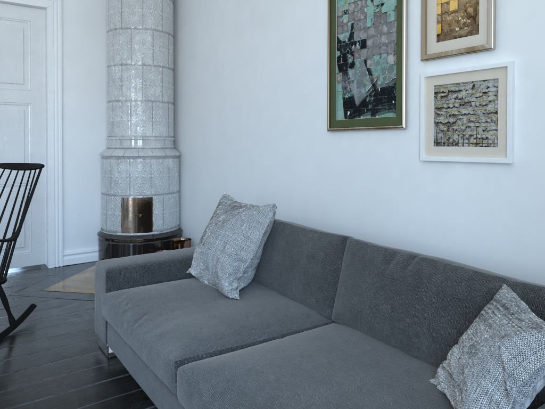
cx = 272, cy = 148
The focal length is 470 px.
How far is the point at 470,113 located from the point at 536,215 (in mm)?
485

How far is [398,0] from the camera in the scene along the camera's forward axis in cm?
230

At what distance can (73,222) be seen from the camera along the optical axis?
4.39 metres

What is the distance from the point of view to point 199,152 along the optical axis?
4130 millimetres

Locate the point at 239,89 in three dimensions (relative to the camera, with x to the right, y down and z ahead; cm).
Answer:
(-25, -45, 356)

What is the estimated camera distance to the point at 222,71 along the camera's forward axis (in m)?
3.78

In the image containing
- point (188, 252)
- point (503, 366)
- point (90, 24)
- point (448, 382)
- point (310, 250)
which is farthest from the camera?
point (90, 24)

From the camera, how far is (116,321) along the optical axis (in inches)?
86.5

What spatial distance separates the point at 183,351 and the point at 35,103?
3.30 m

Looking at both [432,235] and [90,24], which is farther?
[90,24]

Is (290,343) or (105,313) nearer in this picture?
(290,343)

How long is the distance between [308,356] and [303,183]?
138 centimetres

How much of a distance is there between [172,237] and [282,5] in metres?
2.29

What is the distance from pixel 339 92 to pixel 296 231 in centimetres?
83

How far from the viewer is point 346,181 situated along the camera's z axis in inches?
103

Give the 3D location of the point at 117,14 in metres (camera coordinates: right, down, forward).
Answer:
(-1.35, -1.17, 4.11)

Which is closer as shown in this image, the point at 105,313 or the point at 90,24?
the point at 105,313

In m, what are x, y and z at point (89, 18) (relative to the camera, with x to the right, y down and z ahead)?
(-1.73, -1.23, 4.45)

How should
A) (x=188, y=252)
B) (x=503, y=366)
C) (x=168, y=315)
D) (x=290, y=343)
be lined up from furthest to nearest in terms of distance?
(x=188, y=252), (x=168, y=315), (x=290, y=343), (x=503, y=366)

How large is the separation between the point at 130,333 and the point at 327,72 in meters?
1.70

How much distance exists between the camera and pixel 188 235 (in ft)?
14.2

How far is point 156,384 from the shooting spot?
1872mm

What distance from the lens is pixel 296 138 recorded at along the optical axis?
3.00 m
